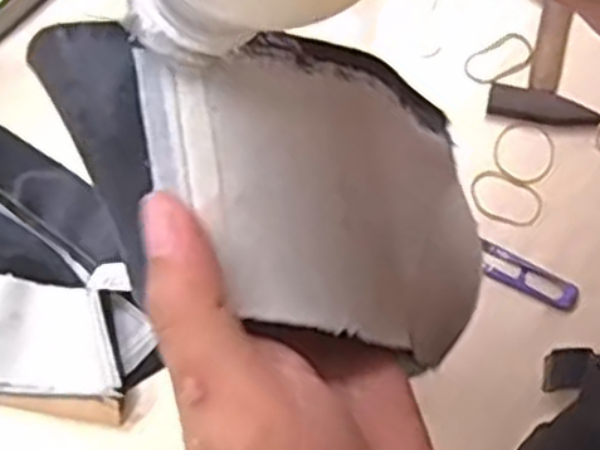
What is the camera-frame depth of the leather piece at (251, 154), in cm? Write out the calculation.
Opposite edges: (46, 92), (470, 208)
True size parallel to the image plane ~ 13.0 cm
Apparent size = sqrt((470 - 46)**2 + (208 - 92)**2) = 440 px
Focal length ~ 940 px
Distance from the camera = focal length * true size / apparent size = 940 * 13.0 / 440 = 27.8 cm
